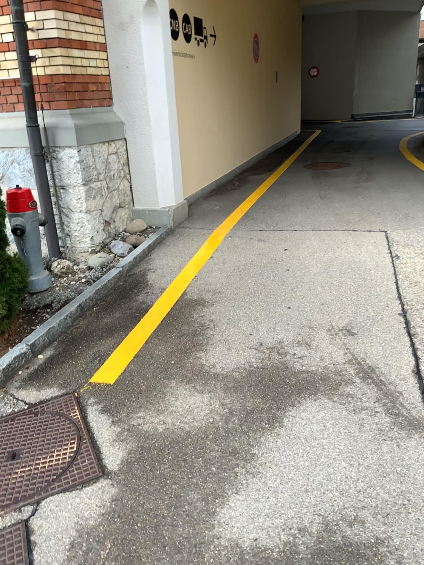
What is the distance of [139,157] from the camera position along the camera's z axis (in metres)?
4.95

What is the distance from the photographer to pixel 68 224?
4.41m

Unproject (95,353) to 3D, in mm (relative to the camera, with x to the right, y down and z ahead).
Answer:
(-735, 449, 2990)

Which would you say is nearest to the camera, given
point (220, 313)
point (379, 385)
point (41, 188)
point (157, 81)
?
point (379, 385)

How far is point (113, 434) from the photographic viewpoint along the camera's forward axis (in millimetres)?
2298

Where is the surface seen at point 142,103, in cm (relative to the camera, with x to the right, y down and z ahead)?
(-70, -180, 474)

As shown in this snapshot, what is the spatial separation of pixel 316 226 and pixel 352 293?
156 centimetres

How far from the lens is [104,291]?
3790mm

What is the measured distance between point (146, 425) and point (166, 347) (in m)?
0.73

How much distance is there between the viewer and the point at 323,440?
2.14 metres

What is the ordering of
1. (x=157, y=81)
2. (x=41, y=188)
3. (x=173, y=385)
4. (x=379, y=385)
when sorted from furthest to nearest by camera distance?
(x=157, y=81)
(x=41, y=188)
(x=173, y=385)
(x=379, y=385)

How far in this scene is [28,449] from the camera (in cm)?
226

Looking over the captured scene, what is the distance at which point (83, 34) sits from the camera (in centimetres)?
424

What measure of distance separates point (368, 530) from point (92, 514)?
1045mm

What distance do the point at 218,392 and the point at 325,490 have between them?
31.8 inches

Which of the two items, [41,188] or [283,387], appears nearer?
[283,387]

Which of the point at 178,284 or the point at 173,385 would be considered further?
the point at 178,284

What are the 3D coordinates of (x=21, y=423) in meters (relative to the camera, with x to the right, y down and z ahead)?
(-0.98, 0.72, 2.45)

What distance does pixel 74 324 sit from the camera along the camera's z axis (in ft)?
11.0

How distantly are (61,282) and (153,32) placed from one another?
2569 millimetres

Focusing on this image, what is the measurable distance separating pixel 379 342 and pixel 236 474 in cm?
130

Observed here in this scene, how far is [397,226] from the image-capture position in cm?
472

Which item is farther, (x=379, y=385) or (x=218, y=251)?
(x=218, y=251)
